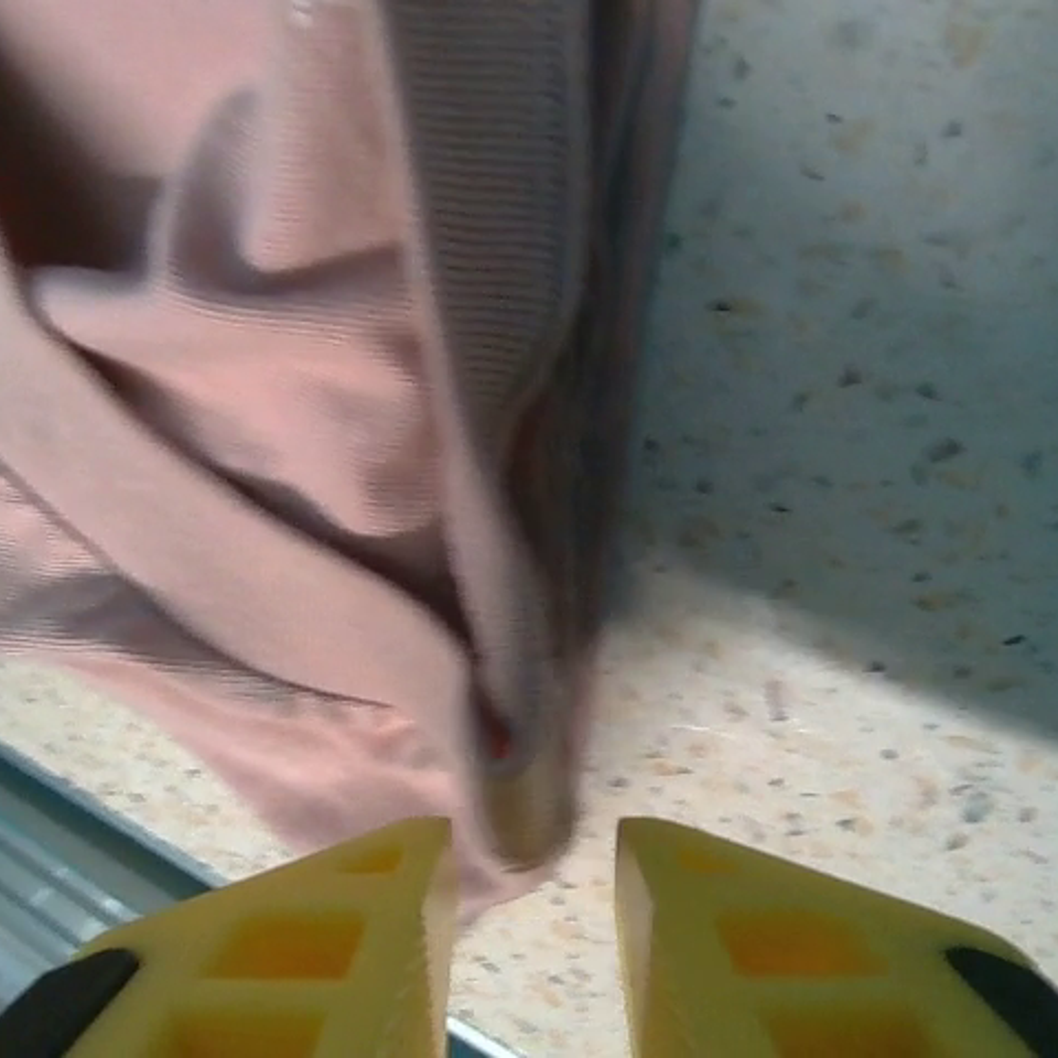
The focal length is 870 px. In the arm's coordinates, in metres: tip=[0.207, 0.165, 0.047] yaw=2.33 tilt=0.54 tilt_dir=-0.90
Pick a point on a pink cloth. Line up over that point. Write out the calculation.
Pink cloth: at (225, 309)
Spot straight below the gripper: (668, 688)
Error right in the image ≈ -0.047 m
Error up in the image ≈ 0.054 m
Image right, in the arm's axes = (cos(yaw), sin(yaw)) = (cos(2.33), sin(2.33)) = (-0.688, 0.725)
Image up, in the arm's axes = (-sin(yaw), cos(yaw)) = (-0.725, -0.688)
Move = error right * image right + error up * image up = -0.047 * (-0.688, 0.725) + 0.054 * (-0.725, -0.688) = (-0.007, -0.071) m
Target = tip + move = (0.207, 0.165) + (-0.007, -0.071) = (0.200, 0.094) m
Length of the move = sqrt((-0.007)^2 + (-0.071)^2) = 0.071 m
Lined up already (within 0.02 m)? 0.071 >= 0.02, so no
